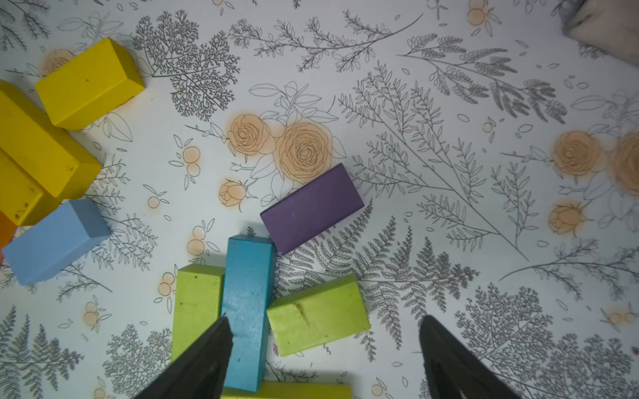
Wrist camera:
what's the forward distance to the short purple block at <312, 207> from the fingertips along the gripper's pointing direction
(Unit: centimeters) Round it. Close to 6 cm.
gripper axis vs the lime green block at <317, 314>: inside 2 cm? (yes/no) no
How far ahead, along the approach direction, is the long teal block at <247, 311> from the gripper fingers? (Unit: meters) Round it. 0.04 m from the fingertips.
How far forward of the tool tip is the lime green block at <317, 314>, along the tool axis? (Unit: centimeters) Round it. About 3 cm along the axis.
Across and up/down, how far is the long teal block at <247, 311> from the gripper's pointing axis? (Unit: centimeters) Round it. It's 5 cm to the left and 4 cm down.
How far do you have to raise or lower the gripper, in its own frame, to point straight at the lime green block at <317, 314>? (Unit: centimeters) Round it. It's 3 cm down.
